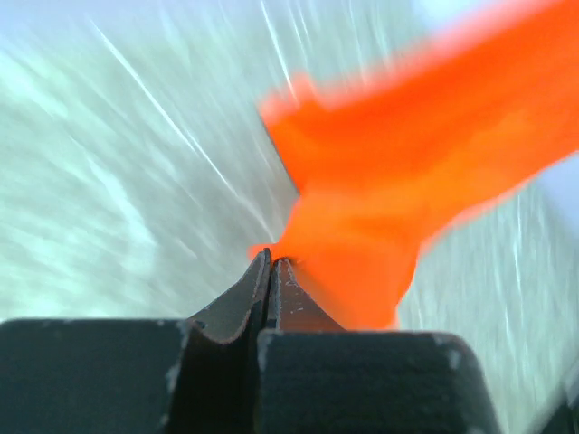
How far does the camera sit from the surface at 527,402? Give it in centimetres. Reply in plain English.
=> The surface at 527,402 lies at roughly 46.8 centimetres from the camera.
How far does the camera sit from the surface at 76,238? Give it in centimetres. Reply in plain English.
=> The surface at 76,238 lies at roughly 35.1 centimetres from the camera.
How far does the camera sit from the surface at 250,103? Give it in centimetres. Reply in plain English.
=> The surface at 250,103 lies at roughly 48.0 centimetres from the camera.
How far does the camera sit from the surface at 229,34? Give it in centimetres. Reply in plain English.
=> The surface at 229,34 lies at roughly 51.0 centimetres from the camera.
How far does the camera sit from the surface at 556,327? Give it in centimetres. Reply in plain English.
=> The surface at 556,327 lies at roughly 53.3 centimetres from the camera.
